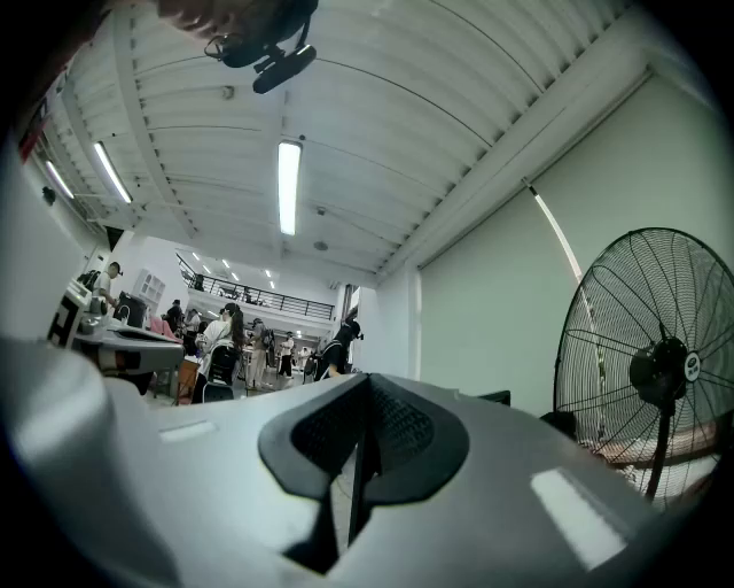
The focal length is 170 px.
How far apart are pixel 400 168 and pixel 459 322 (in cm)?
165.1

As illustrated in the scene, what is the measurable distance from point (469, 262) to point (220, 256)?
3957 mm

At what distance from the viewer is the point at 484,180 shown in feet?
4.081

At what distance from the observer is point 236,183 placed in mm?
1595

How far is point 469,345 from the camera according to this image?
142.2 cm

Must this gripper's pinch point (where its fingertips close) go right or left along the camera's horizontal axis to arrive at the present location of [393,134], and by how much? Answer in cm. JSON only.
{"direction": "right", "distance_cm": 22.5}

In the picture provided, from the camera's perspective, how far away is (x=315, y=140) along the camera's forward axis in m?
1.254

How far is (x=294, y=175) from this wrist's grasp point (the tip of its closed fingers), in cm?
162.2

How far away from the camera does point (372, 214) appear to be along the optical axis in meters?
2.060

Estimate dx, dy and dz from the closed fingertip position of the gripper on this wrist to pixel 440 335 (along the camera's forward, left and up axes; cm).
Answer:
(169.1, -81.4, -50.2)

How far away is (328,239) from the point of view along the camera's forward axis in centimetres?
254.7

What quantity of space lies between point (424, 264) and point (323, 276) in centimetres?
176.4

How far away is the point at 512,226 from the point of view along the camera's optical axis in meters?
1.225

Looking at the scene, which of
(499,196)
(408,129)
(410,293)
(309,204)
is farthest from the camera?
(410,293)

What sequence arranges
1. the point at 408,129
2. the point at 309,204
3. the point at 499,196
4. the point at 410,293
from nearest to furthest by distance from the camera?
the point at 408,129
the point at 499,196
the point at 309,204
the point at 410,293

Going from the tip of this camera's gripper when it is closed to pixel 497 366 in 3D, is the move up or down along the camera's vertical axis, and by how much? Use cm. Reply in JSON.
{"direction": "down", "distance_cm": 59.4}

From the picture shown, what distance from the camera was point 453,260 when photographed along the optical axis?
1.881 m

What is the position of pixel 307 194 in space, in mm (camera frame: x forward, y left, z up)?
(1814, 713, 1074)

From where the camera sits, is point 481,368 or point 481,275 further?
point 481,275

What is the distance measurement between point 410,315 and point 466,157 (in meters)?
1.879

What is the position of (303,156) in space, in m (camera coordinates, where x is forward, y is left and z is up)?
(1.392, 0.642, 1.271)

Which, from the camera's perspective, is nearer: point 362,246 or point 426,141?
point 426,141

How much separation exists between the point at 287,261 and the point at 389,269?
179.7 centimetres

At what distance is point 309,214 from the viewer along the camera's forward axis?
82.41 inches

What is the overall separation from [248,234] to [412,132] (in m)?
2.739

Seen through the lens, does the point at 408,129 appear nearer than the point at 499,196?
Yes

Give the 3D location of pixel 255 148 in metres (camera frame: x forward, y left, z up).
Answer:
(1.259, 1.141, 1.383)
